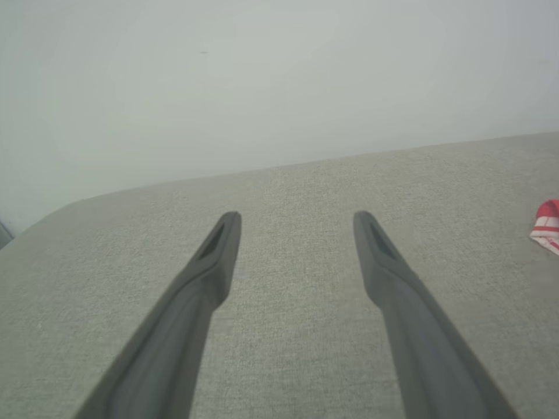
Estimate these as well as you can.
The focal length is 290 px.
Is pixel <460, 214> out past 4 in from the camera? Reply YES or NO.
YES

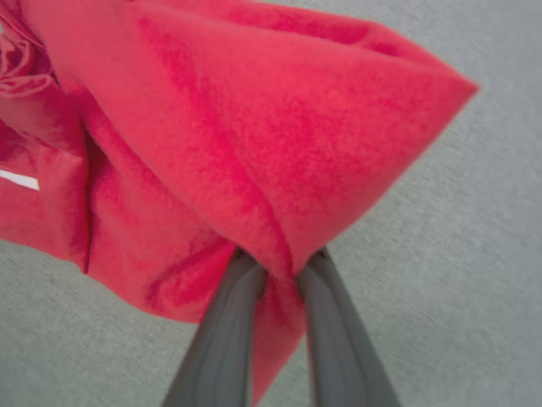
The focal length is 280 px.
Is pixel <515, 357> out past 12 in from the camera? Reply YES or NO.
NO

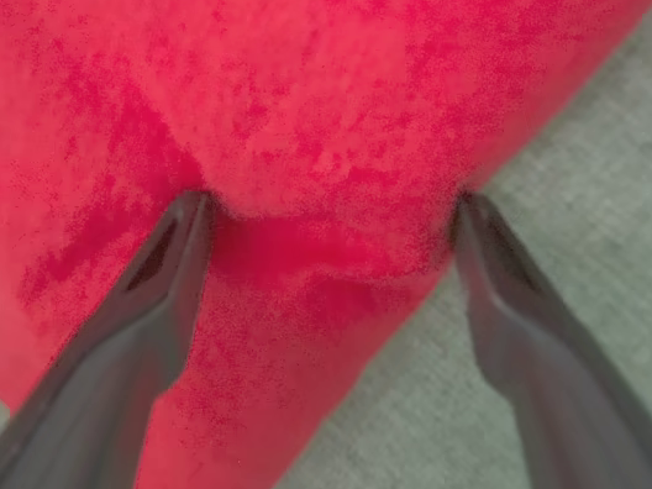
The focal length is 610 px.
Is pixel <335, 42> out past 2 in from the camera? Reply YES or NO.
YES

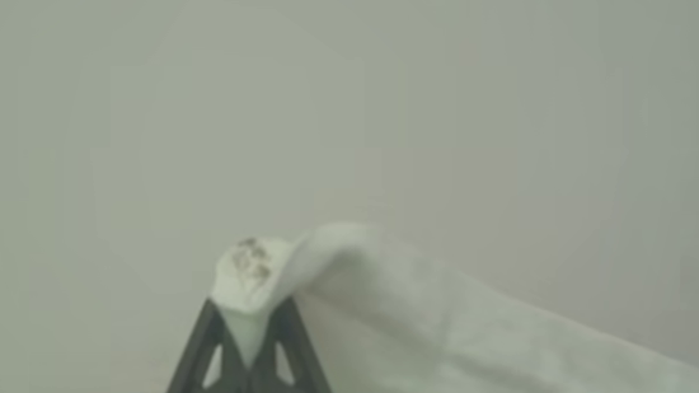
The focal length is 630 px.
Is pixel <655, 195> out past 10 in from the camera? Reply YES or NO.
YES

